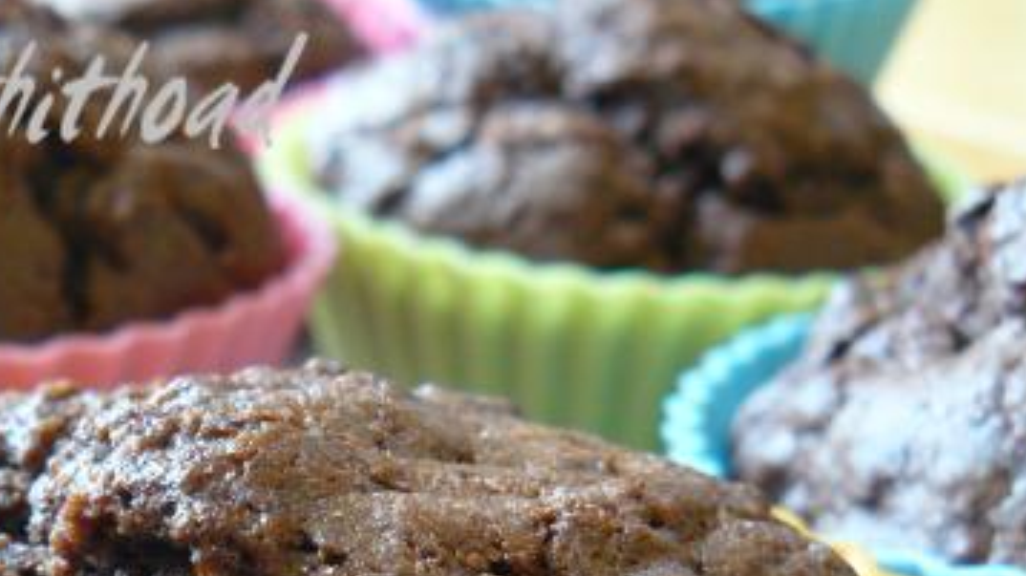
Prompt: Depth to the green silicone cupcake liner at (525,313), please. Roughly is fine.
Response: Roughly 26 cm

